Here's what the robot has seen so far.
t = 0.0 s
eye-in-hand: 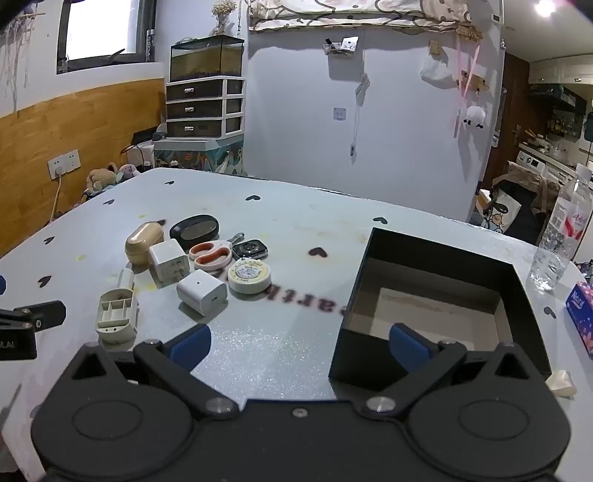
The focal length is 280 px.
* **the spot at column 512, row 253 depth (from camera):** 42.7 centimetres
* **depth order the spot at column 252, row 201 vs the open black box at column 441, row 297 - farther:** The spot at column 252, row 201
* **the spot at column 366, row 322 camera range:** 28.1 centimetres
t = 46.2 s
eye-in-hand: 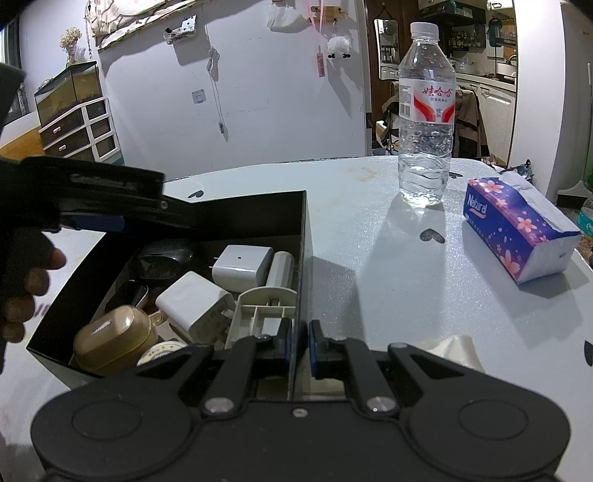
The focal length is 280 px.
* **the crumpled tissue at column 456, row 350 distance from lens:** 15.1 centimetres
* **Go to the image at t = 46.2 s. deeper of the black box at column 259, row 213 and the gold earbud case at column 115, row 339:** The black box
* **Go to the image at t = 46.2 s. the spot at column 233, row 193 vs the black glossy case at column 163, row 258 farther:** The spot at column 233, row 193
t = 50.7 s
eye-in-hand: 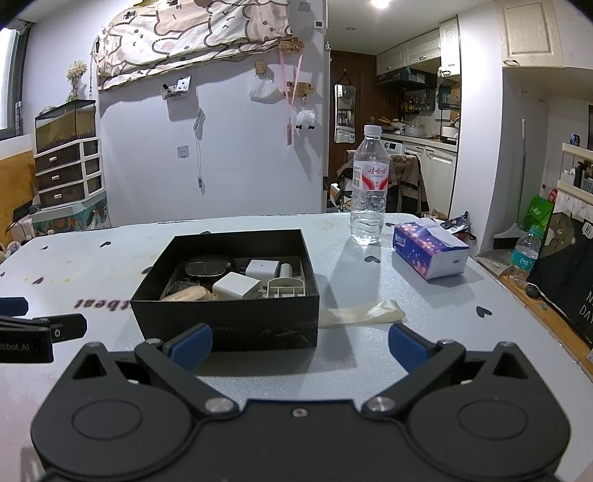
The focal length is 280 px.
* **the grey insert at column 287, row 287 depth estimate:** 34.6 centimetres
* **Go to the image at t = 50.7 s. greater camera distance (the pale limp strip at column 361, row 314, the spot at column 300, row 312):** The pale limp strip at column 361, row 314
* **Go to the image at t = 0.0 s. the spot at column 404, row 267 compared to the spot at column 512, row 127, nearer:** The spot at column 404, row 267
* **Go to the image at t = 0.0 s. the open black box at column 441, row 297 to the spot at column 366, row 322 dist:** 11.5 centimetres
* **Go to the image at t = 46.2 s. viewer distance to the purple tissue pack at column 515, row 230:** 18.4 centimetres
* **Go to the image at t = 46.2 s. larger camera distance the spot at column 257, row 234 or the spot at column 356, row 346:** The spot at column 257, row 234
